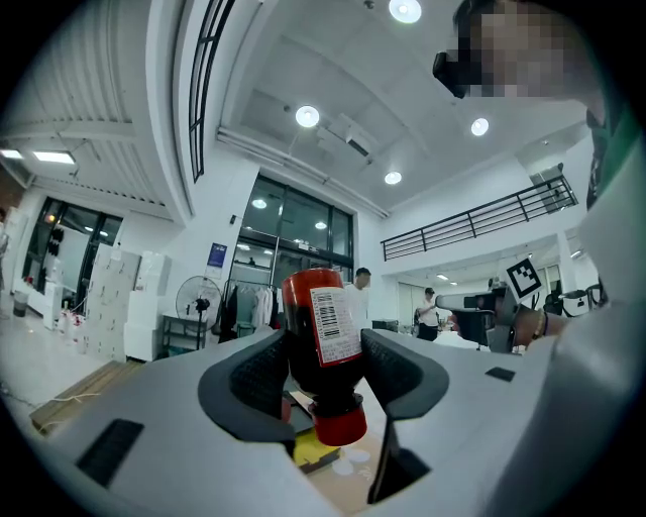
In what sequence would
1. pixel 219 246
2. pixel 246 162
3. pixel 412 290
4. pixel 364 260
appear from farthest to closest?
pixel 412 290, pixel 364 260, pixel 246 162, pixel 219 246

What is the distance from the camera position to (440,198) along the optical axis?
3.97 meters

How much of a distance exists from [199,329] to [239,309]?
1.08 metres

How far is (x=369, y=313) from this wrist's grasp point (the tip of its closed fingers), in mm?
4738

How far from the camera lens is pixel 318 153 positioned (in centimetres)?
401.5

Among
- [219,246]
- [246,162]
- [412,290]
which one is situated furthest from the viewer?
[412,290]

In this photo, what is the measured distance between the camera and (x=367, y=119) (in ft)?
9.85

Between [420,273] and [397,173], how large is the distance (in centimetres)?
322.9

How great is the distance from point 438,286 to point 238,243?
8.67m

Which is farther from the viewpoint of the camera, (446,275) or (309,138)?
(446,275)

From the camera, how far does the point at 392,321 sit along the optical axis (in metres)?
3.66

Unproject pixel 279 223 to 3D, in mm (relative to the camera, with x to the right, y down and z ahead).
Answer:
(-1039, -795, 3600)

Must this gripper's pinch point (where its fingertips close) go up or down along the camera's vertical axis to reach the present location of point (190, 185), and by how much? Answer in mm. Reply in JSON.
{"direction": "up", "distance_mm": 1059}

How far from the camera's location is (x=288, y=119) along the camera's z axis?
3042mm

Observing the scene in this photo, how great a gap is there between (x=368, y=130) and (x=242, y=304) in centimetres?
515.4

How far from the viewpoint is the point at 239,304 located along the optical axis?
264.6 centimetres

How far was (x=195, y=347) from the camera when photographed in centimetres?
182.5

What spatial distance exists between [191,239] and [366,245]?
461.6 cm

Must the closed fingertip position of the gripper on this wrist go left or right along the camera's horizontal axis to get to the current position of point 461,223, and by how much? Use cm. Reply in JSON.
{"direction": "right", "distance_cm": 381.8}

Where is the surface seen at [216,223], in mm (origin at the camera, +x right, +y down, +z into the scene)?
(-1965, -608, 2488)

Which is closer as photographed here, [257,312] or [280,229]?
[257,312]

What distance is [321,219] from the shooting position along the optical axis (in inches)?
178.11

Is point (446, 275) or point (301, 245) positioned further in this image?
point (446, 275)

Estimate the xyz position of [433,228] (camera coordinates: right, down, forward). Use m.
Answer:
(3.334, -0.818, 3.904)

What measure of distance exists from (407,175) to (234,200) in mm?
5209

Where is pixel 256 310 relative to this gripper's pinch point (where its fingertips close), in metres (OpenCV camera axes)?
(-1.155, 0.914, 2.386)

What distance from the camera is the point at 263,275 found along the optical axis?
10.240 feet
